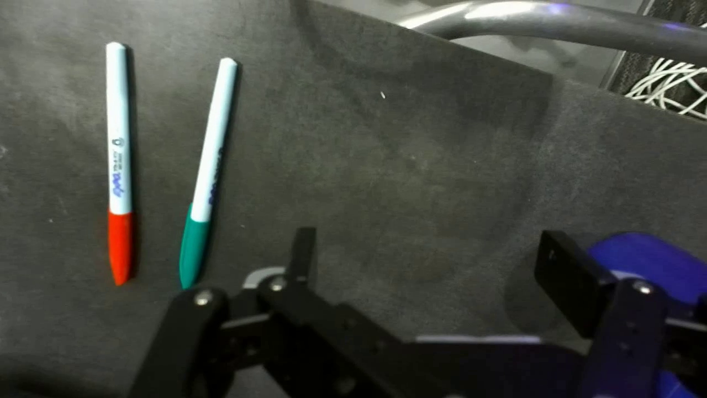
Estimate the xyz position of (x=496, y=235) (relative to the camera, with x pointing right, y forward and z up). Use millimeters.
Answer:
(85, 241, -22)

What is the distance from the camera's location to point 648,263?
210 millimetres

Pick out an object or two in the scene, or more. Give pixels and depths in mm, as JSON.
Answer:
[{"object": "red-capped pen", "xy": [119, 166], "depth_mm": 219}, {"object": "blue cup", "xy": [644, 258], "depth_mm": 214}]

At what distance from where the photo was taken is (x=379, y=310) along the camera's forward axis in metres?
0.264

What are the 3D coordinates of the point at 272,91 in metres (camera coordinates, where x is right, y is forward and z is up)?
(-0.042, 0.210, 0.056)

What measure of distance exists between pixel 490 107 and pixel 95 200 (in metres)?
0.229

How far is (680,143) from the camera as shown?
0.715ft

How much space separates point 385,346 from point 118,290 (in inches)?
9.50

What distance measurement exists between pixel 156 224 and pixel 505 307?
223 mm

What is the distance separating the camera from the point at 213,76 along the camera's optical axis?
0.207m

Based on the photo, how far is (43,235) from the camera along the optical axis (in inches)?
9.77

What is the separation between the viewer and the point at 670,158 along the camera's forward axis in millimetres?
221

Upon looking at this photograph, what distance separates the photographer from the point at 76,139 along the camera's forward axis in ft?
0.731

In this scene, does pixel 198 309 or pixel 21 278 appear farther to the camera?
pixel 21 278

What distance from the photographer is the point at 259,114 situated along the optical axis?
21.5cm

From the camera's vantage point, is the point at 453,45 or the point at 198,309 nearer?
the point at 198,309

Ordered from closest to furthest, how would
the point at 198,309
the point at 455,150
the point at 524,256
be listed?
the point at 198,309 < the point at 455,150 < the point at 524,256

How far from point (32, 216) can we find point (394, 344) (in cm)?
25.7
